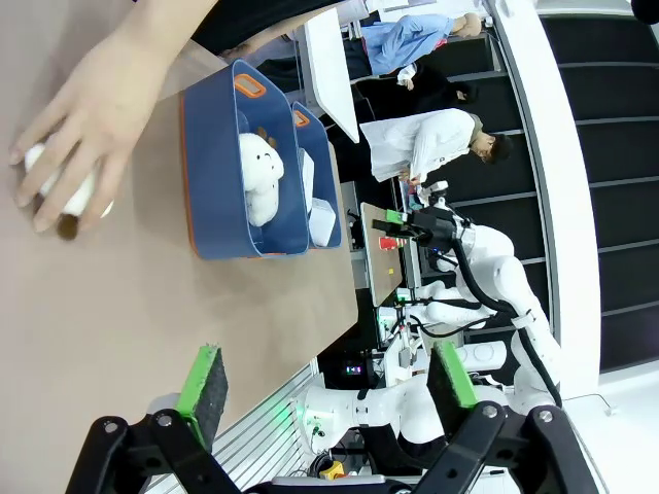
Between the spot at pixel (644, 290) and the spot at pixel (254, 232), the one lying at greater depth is the spot at pixel (644, 290).
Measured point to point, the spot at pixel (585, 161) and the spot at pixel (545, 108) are 81cm apart.
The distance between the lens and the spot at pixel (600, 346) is 365cm.
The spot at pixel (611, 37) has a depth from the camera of 326cm.
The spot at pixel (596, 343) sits 363cm from the camera.
